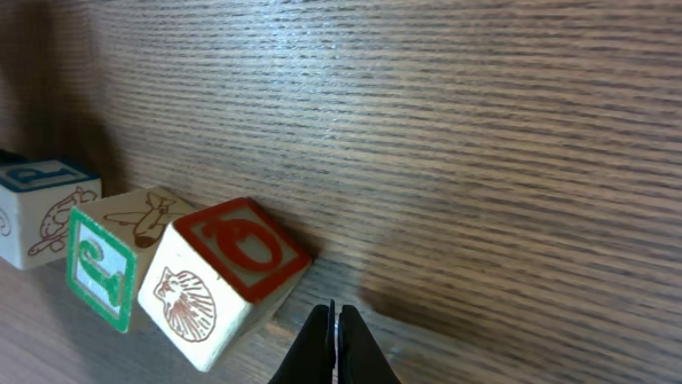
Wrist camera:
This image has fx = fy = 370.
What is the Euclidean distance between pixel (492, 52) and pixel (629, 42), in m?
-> 0.024 m
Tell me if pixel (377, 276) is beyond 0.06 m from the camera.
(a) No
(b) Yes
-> b
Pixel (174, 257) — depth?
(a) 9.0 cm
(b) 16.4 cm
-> a
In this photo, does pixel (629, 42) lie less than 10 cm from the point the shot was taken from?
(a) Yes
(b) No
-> a
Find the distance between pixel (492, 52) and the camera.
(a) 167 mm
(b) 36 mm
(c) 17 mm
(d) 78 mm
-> d
